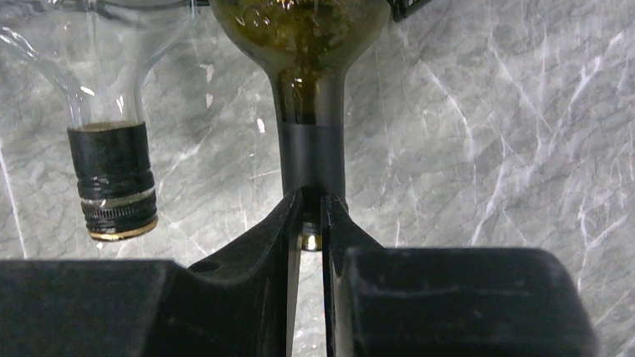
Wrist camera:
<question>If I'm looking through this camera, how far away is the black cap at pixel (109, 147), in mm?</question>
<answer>144 millimetres</answer>
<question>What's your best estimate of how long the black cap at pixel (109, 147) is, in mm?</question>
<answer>49 millimetres</answer>
